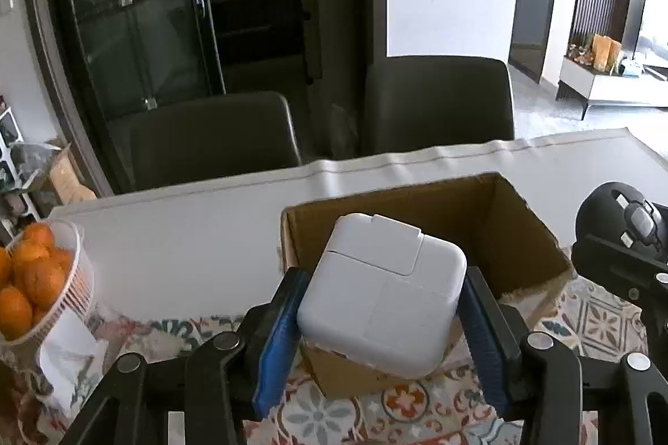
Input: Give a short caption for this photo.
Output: Robot gripper at a dining table
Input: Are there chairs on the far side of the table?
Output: Yes, there are two dark chairs on the far side of the table.
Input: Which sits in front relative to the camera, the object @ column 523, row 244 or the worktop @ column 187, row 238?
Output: The object @ column 523, row 244
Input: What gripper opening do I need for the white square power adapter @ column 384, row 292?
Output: ~4 centimetres
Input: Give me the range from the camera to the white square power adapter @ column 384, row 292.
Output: ~10 centimetres
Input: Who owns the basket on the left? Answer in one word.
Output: Unknown
